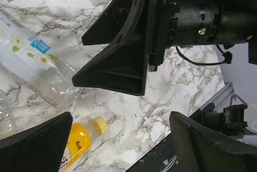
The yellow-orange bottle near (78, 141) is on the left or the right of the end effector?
Left

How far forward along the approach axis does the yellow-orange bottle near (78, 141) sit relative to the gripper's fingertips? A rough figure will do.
1 in

